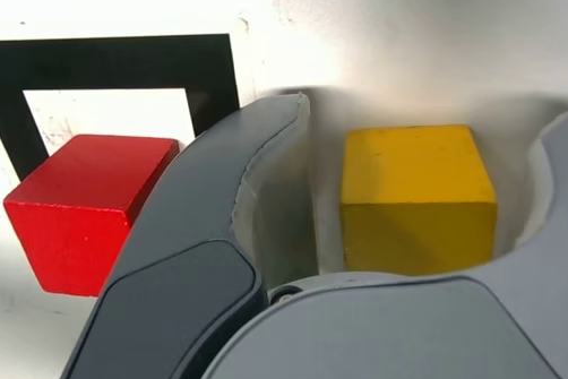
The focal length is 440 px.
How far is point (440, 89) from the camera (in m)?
0.138
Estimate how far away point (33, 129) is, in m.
0.165
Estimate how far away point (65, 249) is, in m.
0.137
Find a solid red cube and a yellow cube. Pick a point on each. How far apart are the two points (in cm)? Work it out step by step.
Solid red cube: at (74, 209), depth ≈ 12.8 cm
Yellow cube: at (418, 195), depth ≈ 11.4 cm
Gap in the image plane ≈ 9.7 cm
Depth gap = 12.8 - 11.4 = 1.4 cm
Distance = √(gap in the image plane² + depth gap²) = √(9.7² + 1.4²) = 9.8 cm
